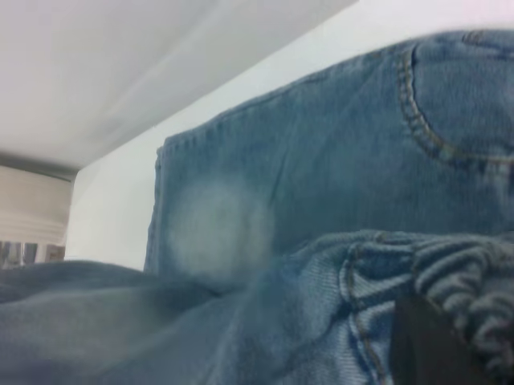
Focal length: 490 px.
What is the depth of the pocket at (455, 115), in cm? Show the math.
Actual size ≈ 6.9 cm
Opposite edges: (455, 39), (455, 167)
Apparent size = 167 - 39 = 128 px
Distance = focal length * actual size / apparent size = 490 * 6.9 / 128 = 26.4 cm
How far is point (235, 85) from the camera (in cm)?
53.1
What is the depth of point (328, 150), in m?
0.338
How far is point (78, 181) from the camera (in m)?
0.946
